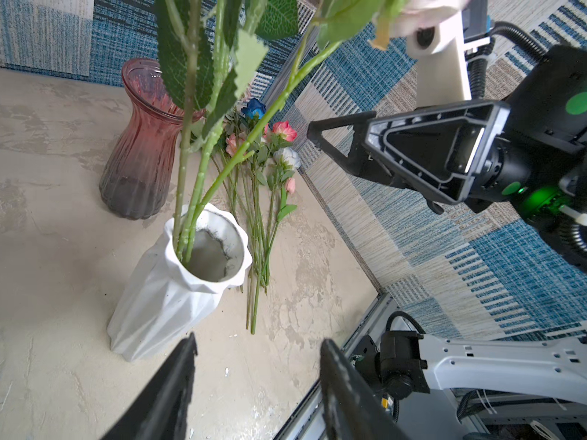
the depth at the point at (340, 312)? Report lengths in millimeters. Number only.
612

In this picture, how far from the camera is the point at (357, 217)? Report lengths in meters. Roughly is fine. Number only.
0.81

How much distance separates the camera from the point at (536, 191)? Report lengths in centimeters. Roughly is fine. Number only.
26

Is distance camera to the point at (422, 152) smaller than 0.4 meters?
Yes.

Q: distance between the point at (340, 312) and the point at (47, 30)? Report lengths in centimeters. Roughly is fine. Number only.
80

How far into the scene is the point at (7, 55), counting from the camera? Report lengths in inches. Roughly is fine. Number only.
14

